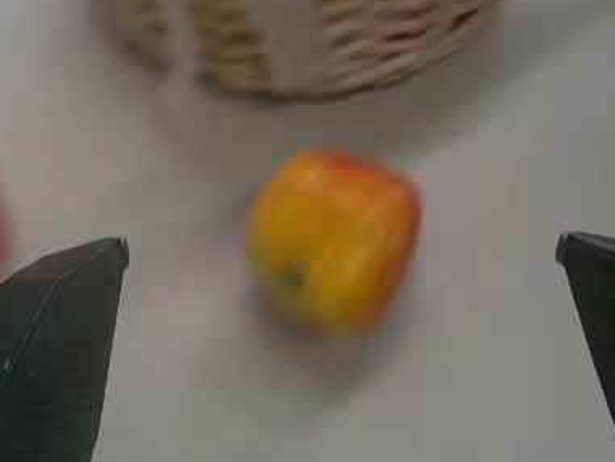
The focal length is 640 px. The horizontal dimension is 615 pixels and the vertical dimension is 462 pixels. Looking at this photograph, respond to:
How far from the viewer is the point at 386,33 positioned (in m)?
0.214

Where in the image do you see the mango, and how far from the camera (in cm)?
(333,238), 17.6 cm

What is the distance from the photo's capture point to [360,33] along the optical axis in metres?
0.209

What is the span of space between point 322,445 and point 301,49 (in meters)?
0.127

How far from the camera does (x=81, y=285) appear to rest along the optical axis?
0.263ft

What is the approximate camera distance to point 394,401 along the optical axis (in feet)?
0.627

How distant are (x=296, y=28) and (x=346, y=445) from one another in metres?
0.132

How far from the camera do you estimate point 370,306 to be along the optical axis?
177 mm

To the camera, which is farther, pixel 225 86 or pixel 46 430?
pixel 225 86

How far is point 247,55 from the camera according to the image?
228 millimetres

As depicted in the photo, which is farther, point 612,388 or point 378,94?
point 378,94

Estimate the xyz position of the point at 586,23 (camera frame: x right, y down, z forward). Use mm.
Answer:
(125, -94, 289)

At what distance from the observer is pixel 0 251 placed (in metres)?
0.206

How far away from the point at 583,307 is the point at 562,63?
206 millimetres

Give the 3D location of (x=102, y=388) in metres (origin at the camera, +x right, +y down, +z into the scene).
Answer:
(-0.028, 0.022, 0.087)

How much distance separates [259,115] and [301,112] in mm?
17

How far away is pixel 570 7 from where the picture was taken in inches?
11.64

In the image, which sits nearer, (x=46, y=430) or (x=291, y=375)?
(x=46, y=430)
